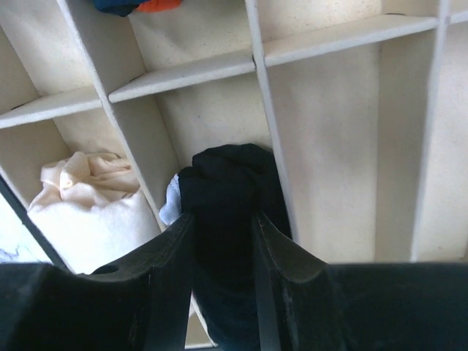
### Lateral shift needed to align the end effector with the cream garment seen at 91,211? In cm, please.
5.7 cm left or so.

